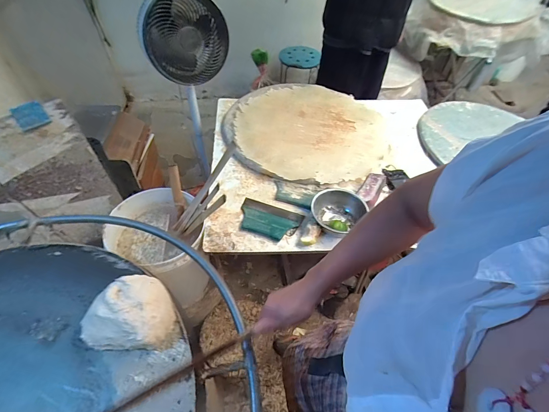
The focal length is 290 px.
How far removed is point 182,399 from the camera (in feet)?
1.428

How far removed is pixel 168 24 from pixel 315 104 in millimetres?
625

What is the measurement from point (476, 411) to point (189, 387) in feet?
1.275

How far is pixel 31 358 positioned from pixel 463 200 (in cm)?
64.5

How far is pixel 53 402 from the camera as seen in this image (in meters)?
0.426

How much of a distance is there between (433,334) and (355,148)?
36.07 inches

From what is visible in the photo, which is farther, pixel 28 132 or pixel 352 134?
pixel 352 134

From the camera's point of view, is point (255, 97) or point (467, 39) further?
point (467, 39)

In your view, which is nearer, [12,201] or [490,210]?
[490,210]

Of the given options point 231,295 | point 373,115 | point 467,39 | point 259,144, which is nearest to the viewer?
point 231,295

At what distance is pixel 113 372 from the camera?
1.484ft

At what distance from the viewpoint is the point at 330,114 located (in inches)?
47.81

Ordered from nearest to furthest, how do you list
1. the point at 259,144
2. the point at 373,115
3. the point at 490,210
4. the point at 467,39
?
the point at 490,210 < the point at 259,144 < the point at 373,115 < the point at 467,39

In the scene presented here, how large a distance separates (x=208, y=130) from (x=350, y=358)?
84.32 inches

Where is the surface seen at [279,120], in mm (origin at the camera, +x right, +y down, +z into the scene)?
(22, -353, 1189)

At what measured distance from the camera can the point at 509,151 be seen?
23.5 centimetres

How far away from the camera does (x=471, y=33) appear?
174.7 cm

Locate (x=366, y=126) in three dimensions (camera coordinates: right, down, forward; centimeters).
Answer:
(36.5, -31.4, 114.4)

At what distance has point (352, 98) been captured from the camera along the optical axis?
1.263m

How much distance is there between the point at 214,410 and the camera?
1107mm

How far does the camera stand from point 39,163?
0.797 metres

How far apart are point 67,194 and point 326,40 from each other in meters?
1.263

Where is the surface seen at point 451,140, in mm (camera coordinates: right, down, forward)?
(697, -257, 1144)
